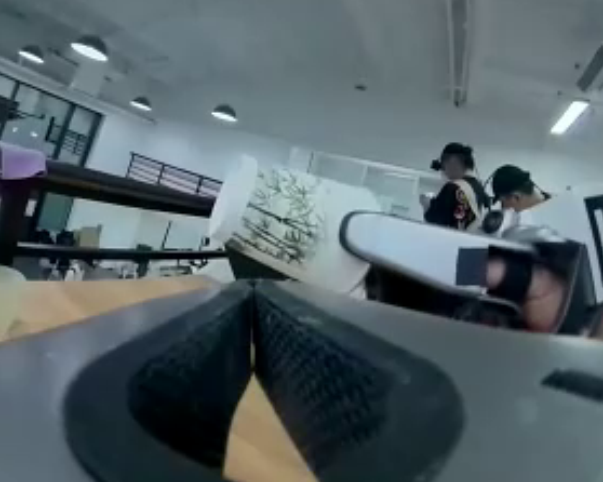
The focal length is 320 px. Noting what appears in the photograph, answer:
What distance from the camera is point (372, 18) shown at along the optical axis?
3.395 m

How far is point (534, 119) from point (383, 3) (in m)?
3.517

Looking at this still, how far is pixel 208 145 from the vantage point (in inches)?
239.66

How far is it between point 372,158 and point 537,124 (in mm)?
2867

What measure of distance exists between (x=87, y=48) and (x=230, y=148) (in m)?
3.294

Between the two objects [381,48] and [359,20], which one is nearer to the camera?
[359,20]

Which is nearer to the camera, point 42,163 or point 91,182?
point 42,163

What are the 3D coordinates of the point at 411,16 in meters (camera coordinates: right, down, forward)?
(1.422, -2.513, 3.197)

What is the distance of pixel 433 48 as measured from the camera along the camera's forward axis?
12.455 ft

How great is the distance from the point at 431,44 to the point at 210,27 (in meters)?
3.336

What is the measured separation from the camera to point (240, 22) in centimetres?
395.1

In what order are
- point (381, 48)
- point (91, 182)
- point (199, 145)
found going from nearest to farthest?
point (91, 182), point (381, 48), point (199, 145)

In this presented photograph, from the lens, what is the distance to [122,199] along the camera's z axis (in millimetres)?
898

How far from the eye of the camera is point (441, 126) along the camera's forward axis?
5.191 m

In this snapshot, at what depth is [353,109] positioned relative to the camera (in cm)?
546.3

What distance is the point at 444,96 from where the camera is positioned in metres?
5.086

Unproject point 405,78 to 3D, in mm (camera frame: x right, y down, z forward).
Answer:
(1791, -2521, 4858)
